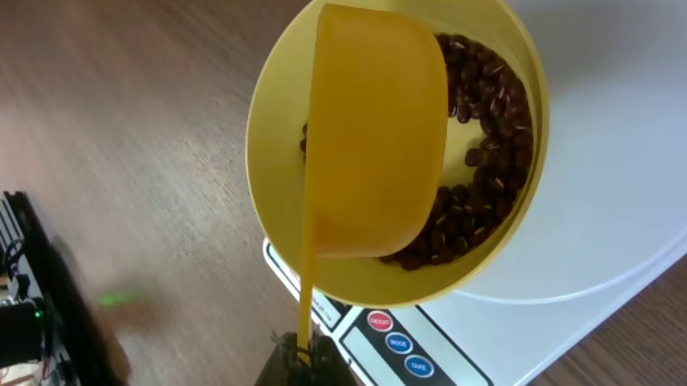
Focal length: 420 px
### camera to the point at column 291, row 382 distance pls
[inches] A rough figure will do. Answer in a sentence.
In this image, the depth of the point at column 291, row 382 is roughly 3 in.

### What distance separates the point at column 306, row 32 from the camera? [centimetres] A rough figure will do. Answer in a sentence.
In camera coordinates, the point at column 306, row 32 has a depth of 17 cm.

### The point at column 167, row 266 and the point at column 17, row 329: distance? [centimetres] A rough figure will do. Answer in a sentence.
Measured in 3D, the distance from the point at column 167, row 266 to the point at column 17, row 329 is 20 cm.

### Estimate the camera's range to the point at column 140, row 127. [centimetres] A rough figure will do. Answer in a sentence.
In this image, the depth of the point at column 140, row 127 is roughly 37 cm.

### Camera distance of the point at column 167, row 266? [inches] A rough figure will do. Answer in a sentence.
The point at column 167, row 266 has a depth from the camera of 14 in.

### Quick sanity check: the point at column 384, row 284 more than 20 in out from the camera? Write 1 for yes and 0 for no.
0

